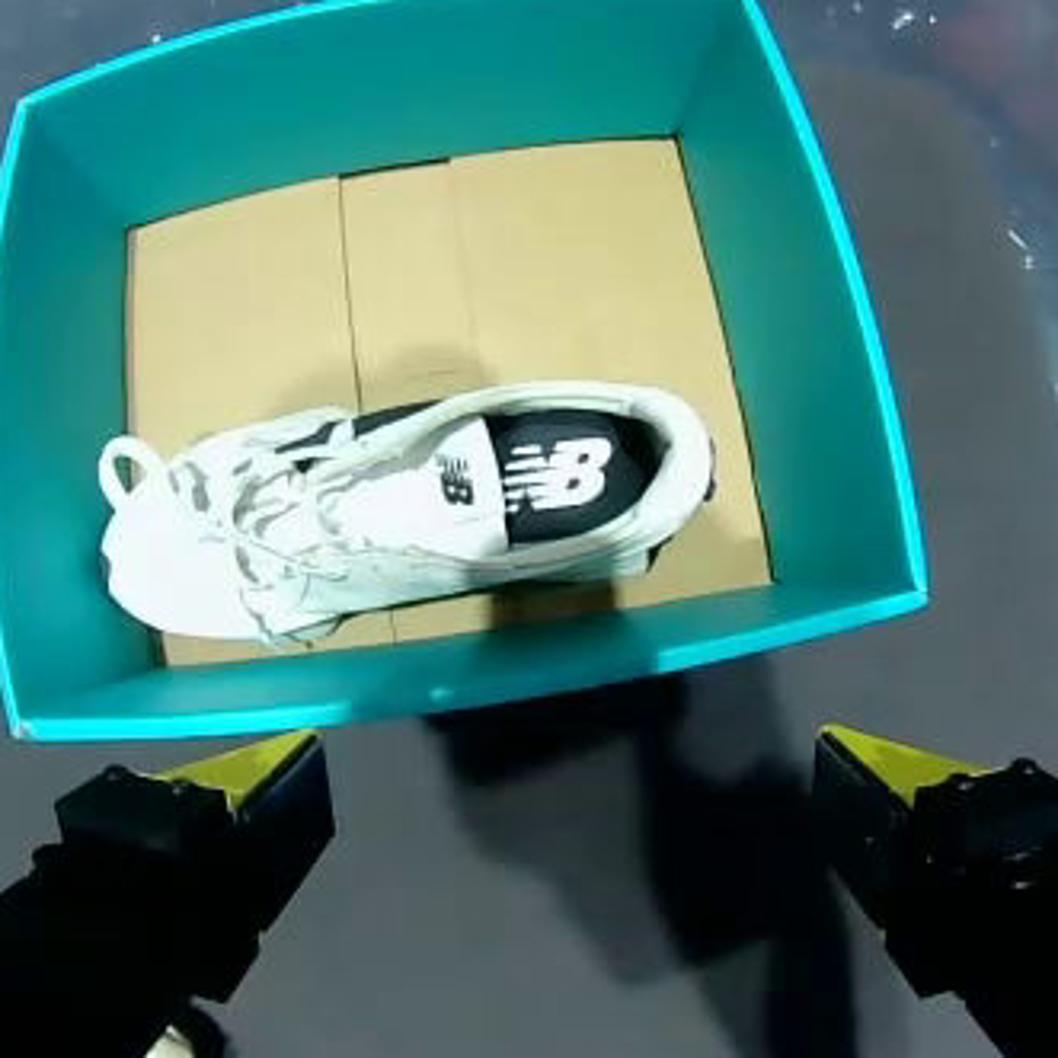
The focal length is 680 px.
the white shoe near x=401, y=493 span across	7.7 centimeters.
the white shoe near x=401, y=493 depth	26.2 centimeters.
